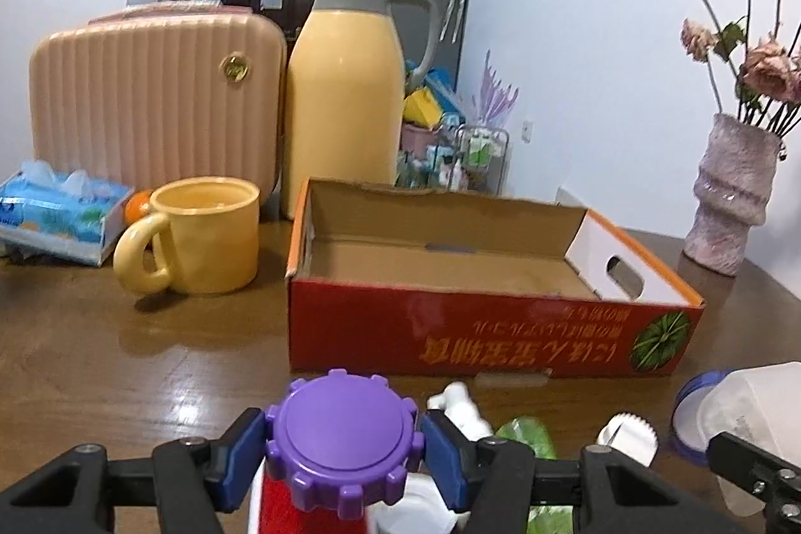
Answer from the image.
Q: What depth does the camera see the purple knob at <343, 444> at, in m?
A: Close to 0.132 metres.
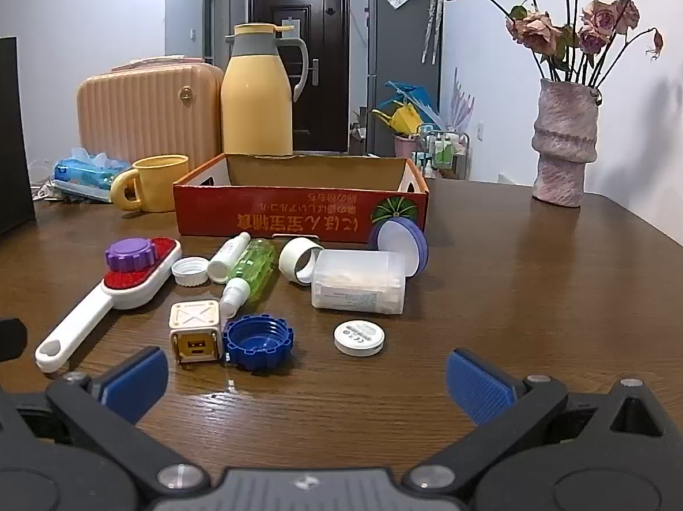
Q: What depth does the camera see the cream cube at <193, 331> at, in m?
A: Close to 0.309 metres.
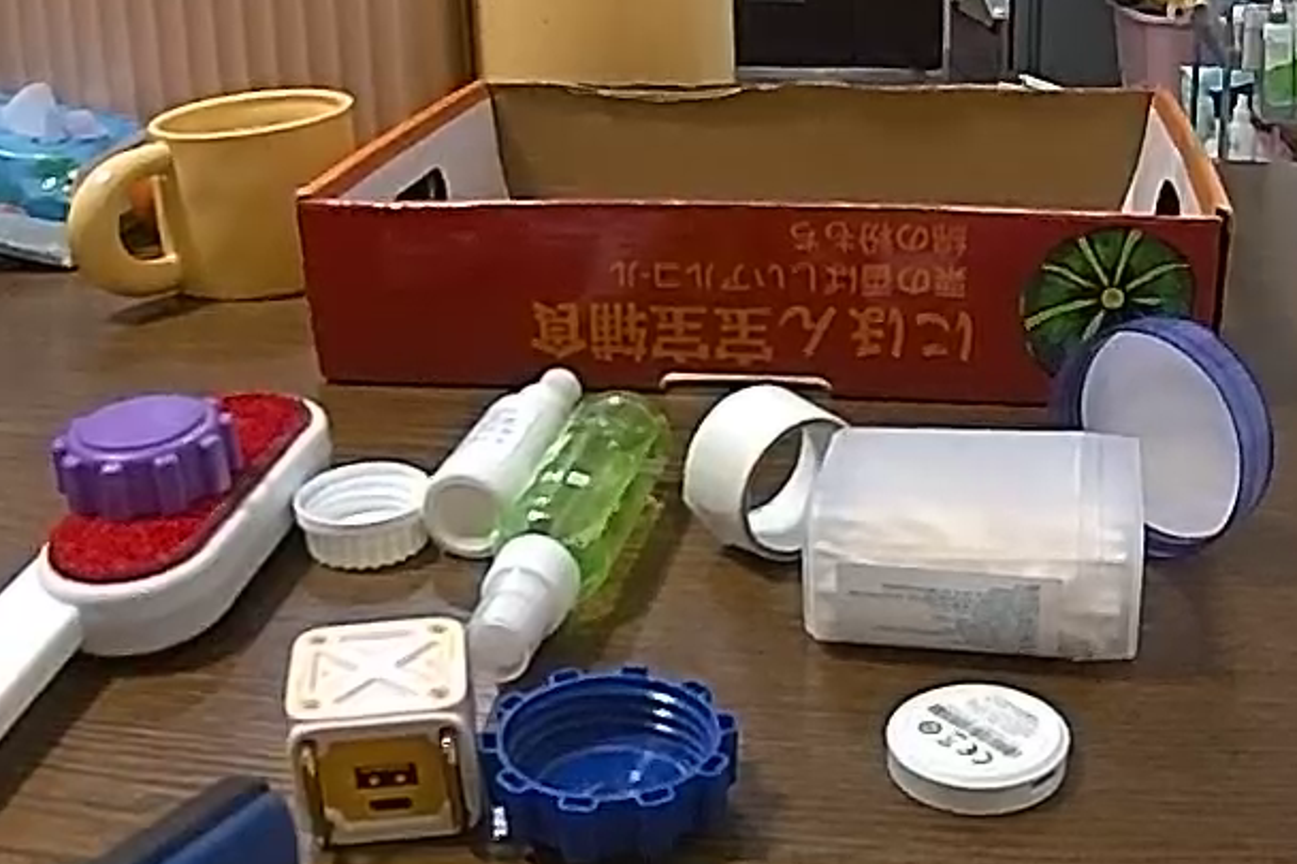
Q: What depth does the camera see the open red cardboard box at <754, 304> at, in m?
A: Close to 0.544 metres.
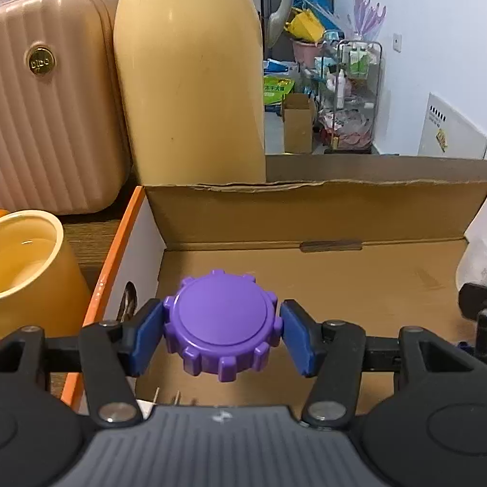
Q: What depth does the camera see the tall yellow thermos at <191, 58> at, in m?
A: Close to 0.270 metres.
